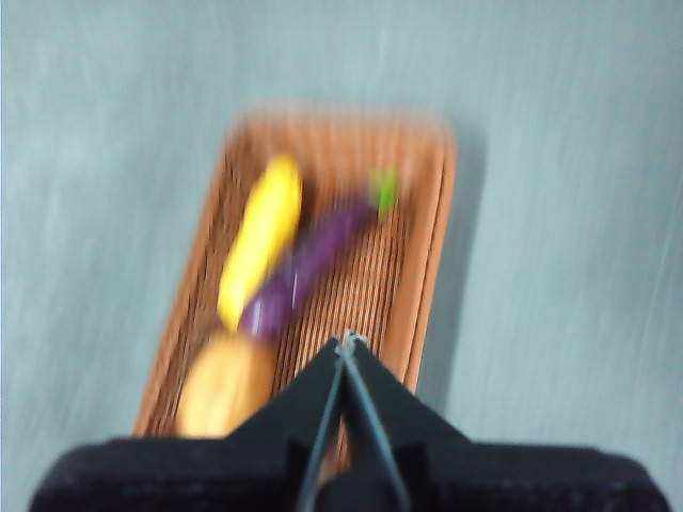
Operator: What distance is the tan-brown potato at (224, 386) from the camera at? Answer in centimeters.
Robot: Approximately 32.4 centimeters
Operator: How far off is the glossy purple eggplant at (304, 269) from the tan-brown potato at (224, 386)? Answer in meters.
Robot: Approximately 0.095 meters
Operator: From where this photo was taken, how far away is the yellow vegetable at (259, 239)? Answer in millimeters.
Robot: Approximately 367 millimeters
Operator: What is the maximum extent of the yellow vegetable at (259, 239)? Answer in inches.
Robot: Approximately 5.9 inches
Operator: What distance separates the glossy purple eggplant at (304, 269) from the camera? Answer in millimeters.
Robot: Approximately 337 millimeters
